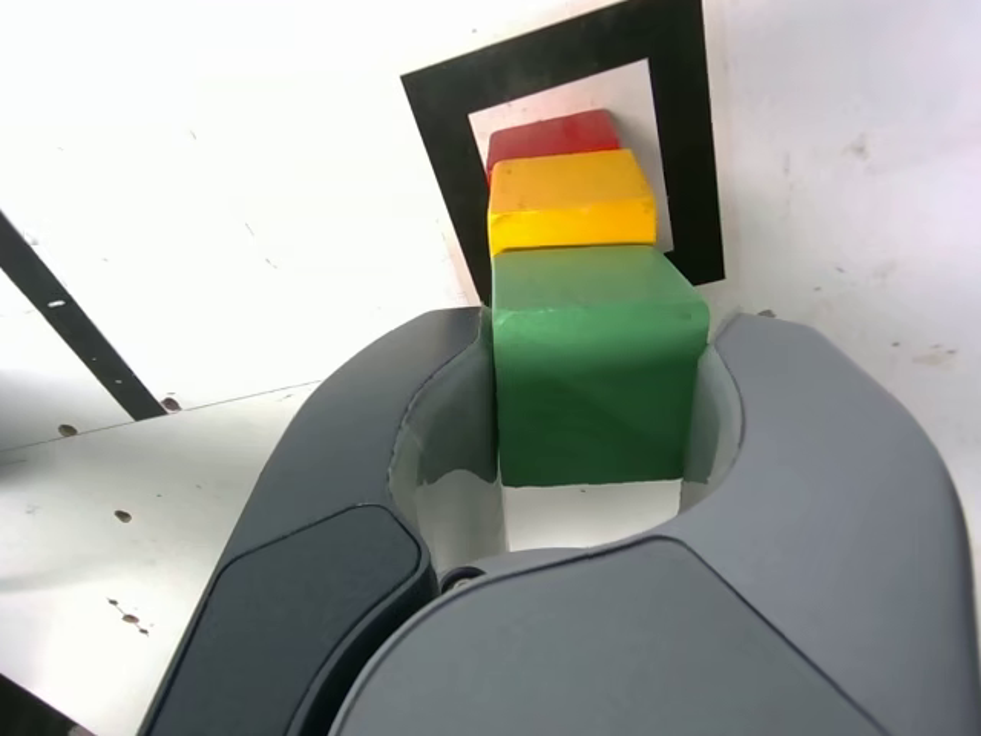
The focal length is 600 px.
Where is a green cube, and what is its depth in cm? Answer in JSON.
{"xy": [592, 376], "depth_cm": 10.5}
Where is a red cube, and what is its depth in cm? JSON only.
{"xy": [549, 140], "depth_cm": 19.5}
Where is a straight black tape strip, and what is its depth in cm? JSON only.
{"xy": [71, 313], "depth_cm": 26.2}
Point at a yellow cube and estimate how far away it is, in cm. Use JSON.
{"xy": [572, 198], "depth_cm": 13.8}
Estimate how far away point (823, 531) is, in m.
0.061
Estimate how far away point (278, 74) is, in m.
0.200
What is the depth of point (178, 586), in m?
0.390
